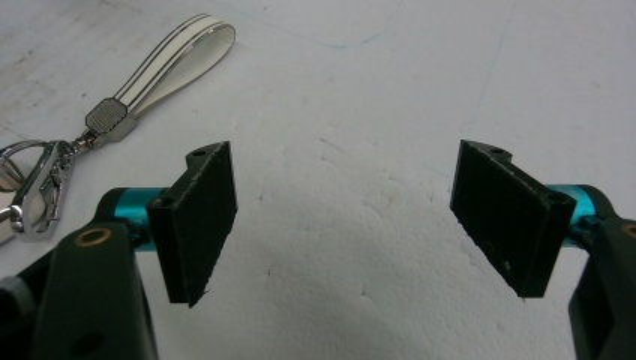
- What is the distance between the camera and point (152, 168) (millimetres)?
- 149mm
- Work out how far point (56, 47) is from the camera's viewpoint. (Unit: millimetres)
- 184mm
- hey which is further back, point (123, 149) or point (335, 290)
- point (123, 149)
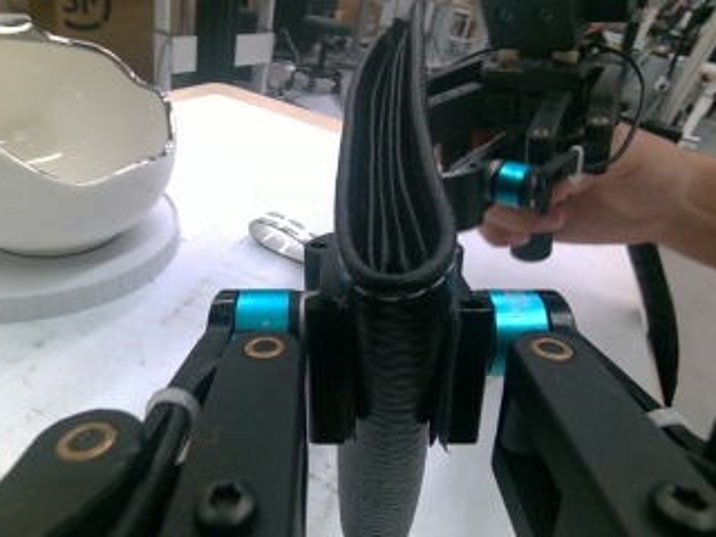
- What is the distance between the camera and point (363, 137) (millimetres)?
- 83mm
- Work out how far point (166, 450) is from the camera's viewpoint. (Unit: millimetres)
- 59mm
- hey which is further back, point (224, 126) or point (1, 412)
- point (224, 126)
